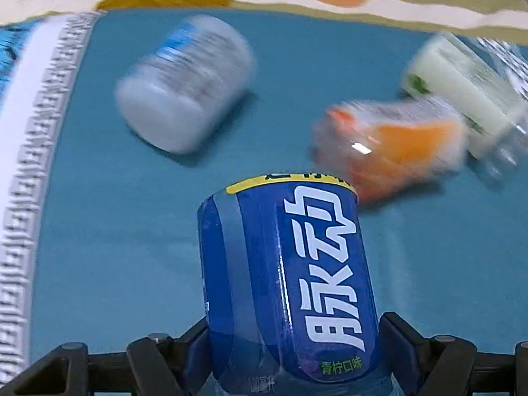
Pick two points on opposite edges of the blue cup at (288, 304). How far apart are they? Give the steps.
Real span ≈ 5.4 cm
Opposite edges: (205, 313), (374, 296)
Span in the image = √((374 - 205)² + (313 - 296)²) = 170 px
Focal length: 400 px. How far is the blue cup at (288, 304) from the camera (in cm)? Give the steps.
Depth = focal length · real span / span in the image = 400 · 5.4 / 170 = 12.7 cm
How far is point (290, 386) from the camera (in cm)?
11.2
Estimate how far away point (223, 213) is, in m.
0.126
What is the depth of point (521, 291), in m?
0.264
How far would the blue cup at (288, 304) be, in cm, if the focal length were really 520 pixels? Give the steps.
Depth = focal length · real span / span in the image = 520 · 5.4 / 170 = 16.5 cm
